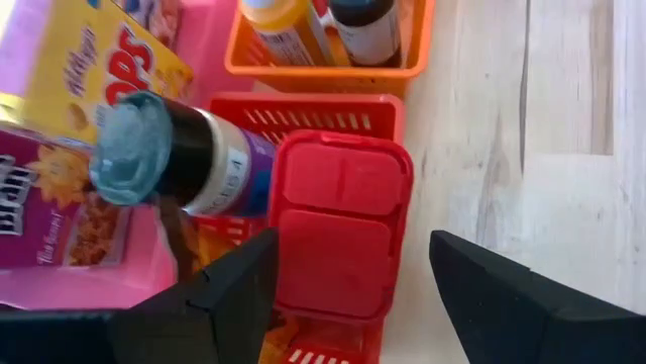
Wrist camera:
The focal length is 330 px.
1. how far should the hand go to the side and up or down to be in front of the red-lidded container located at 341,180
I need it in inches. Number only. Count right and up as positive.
(-0.2, 0.8)
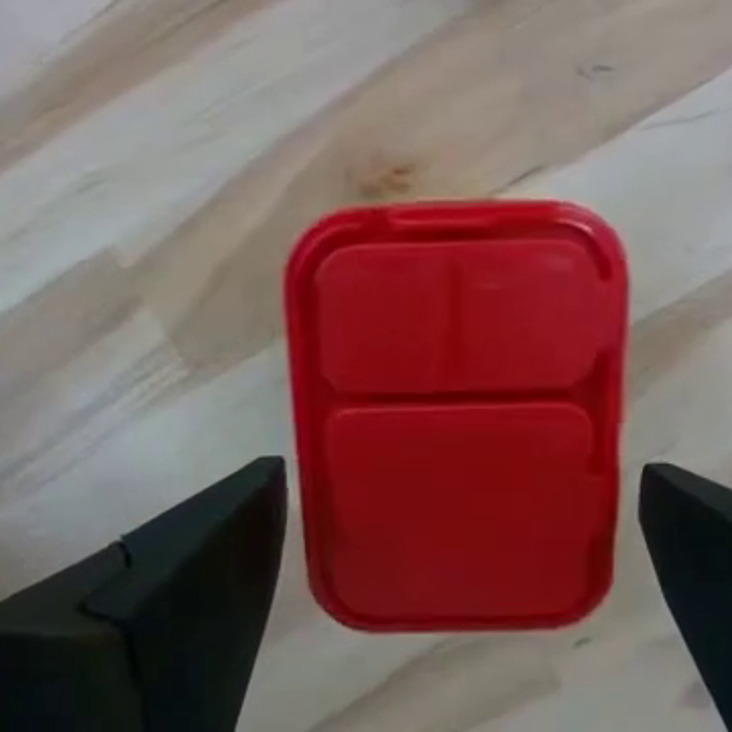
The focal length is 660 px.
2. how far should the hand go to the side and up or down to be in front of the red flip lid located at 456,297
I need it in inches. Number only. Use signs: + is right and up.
(-0.1, 1.3)
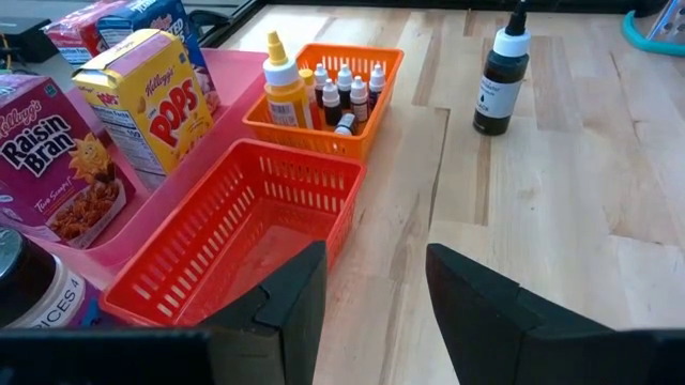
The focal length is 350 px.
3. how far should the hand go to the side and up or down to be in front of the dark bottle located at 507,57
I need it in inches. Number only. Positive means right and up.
(5.0, 2.6)
